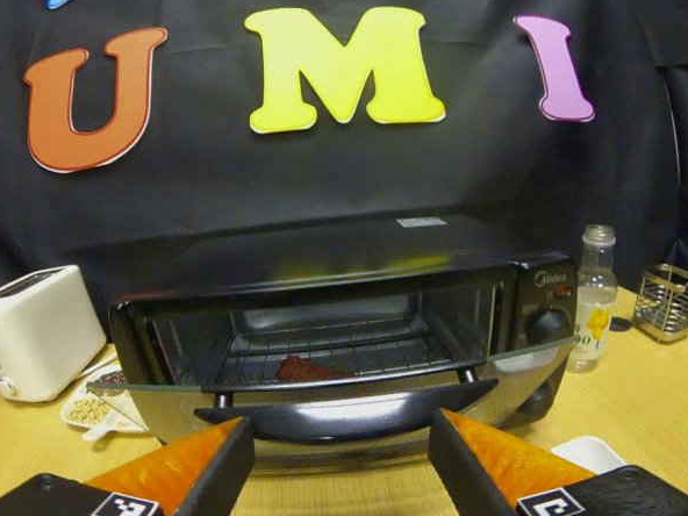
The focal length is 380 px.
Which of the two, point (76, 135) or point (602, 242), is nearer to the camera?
point (602, 242)

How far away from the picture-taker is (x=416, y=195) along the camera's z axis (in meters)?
0.604

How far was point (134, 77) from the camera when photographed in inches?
19.59

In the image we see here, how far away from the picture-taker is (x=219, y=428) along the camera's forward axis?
0.410 ft

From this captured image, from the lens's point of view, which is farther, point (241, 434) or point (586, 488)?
point (241, 434)

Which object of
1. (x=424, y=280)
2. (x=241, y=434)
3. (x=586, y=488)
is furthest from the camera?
(x=424, y=280)

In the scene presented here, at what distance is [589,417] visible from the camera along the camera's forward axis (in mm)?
268

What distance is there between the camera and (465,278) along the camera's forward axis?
0.700 feet

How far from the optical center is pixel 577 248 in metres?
0.655

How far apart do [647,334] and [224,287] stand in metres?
0.537

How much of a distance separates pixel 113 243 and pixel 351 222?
406mm

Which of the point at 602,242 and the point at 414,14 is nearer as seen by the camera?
the point at 602,242

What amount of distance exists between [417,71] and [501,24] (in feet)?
0.855

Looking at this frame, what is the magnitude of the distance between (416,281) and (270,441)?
0.124 m

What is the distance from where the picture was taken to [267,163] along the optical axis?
22.03 inches

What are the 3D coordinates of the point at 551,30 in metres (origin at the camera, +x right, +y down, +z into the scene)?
(0.434, -0.542, 0.547)

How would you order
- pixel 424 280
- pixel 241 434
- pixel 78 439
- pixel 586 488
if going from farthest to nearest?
pixel 78 439 → pixel 424 280 → pixel 241 434 → pixel 586 488

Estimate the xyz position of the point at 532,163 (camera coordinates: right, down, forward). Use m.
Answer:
(0.352, -0.202, 0.611)

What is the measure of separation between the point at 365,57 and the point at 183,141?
0.345 metres

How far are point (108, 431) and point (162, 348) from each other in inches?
8.06

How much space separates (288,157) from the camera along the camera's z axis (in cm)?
56.2

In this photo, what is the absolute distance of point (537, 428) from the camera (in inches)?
10.75

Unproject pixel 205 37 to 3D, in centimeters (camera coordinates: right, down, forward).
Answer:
(-24.1, -43.8, 51.0)
